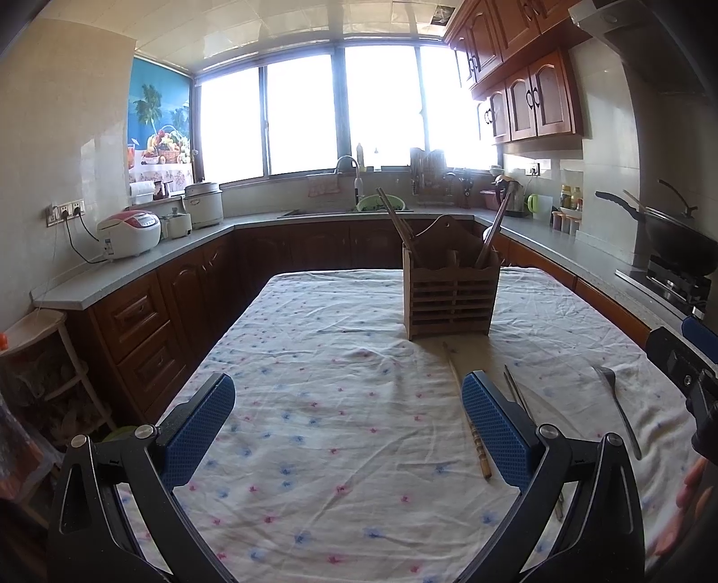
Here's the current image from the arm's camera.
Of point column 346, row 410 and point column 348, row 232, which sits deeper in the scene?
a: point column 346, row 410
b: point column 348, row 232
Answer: b
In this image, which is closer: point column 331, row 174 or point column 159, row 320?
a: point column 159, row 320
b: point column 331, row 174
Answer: a
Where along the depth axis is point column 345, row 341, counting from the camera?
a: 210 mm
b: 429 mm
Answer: b
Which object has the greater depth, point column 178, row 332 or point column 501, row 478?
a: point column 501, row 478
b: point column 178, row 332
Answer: b
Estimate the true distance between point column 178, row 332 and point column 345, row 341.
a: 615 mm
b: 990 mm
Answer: b
